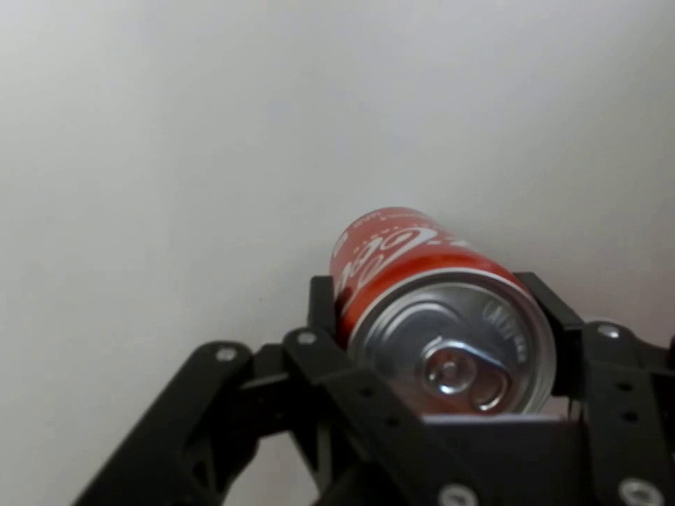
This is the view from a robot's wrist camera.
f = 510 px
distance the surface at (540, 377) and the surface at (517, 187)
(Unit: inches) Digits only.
5.6
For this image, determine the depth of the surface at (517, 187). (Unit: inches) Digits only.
10.4
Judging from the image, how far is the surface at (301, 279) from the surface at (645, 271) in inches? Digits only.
7.3
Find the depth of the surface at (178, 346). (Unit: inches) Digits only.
10.7
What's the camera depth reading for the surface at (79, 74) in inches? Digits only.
9.2
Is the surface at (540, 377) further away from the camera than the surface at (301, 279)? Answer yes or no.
no
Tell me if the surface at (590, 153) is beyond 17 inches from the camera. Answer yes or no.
no
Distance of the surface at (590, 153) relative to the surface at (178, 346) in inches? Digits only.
9.3
